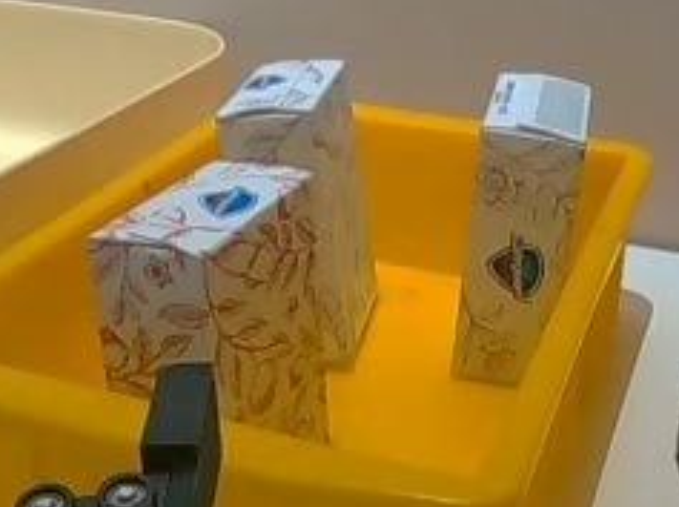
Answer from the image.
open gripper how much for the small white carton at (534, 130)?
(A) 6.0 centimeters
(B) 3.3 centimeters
(B) 3.3 centimeters
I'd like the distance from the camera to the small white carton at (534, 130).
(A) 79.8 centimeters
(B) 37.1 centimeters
(B) 37.1 centimeters
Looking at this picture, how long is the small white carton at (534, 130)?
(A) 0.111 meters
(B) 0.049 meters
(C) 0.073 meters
(A) 0.111 meters
